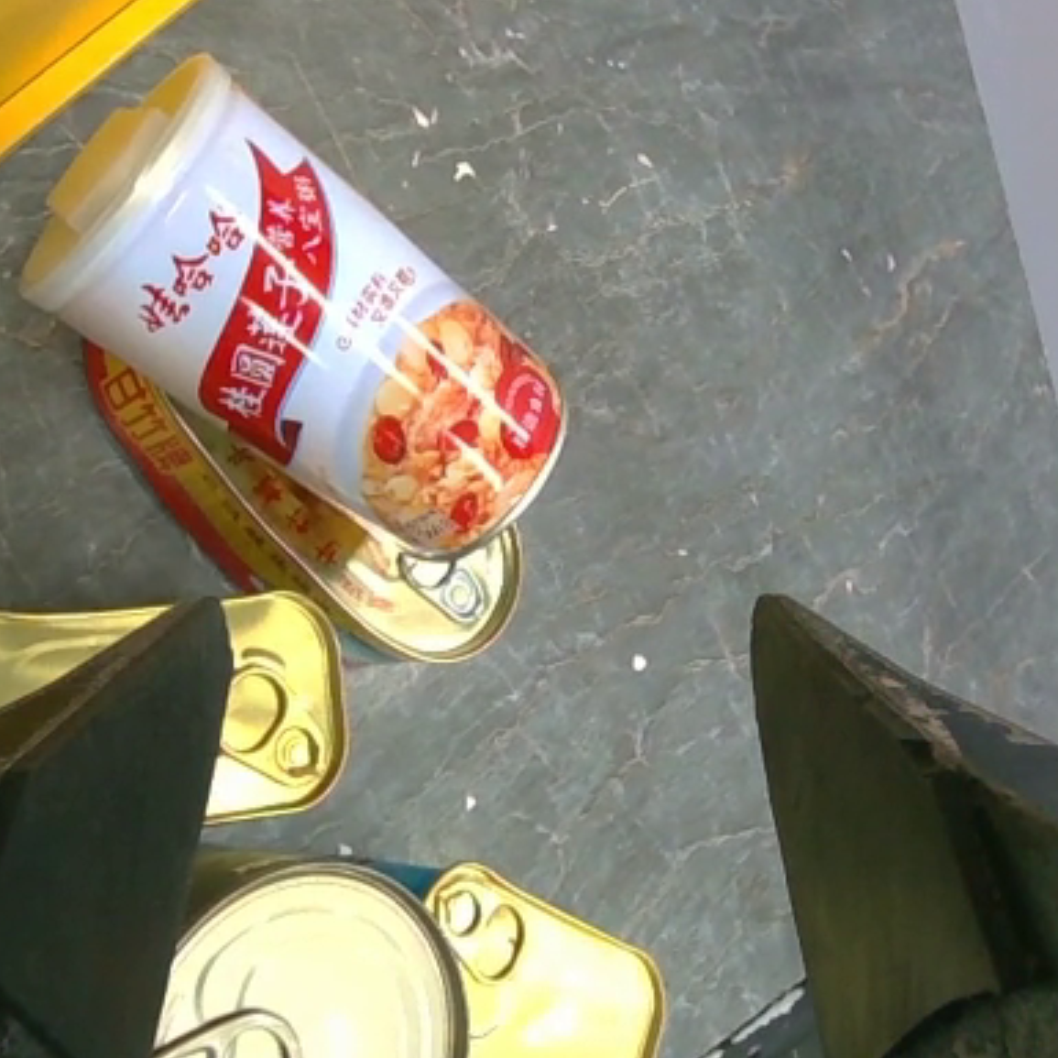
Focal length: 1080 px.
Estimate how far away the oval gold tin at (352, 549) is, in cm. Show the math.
Actual size ≈ 12.1 cm
Edges: (127, 451), (507, 618)
Size in pixels = √((507 - 127)² + (618 - 451)²) = 415 px
Distance = focal length · actual size / size in pixels = 1080 · 12.1 / 415 = 31.5 cm
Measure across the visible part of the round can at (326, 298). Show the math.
Actual size ≈ 5.9 cm
Edges: (228, 430), (384, 221)
Size in pixels = √((384 - 228)² + (430 - 221)²) = 261 px
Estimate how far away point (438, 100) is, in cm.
41.2
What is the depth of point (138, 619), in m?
0.250
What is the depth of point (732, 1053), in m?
0.415
